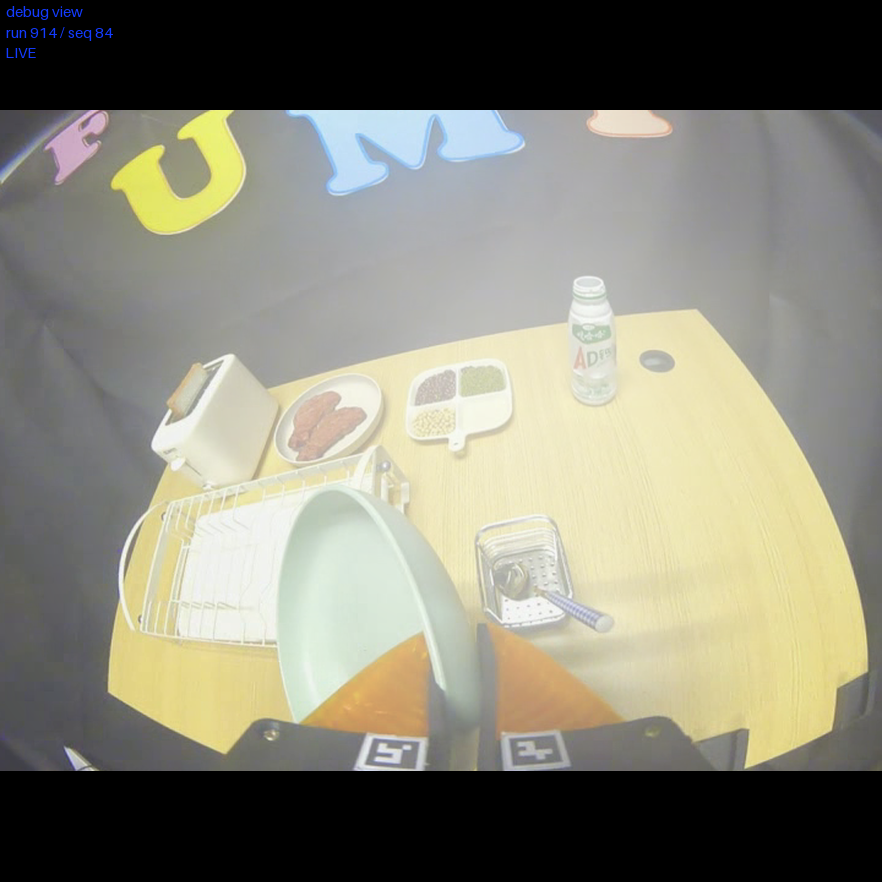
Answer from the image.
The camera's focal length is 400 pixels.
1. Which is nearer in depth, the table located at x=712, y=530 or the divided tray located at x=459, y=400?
the table
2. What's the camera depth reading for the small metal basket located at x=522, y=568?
37.1 cm
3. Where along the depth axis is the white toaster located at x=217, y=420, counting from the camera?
52.3 cm
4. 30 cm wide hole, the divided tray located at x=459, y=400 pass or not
yep
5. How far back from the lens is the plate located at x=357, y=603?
20.5 cm
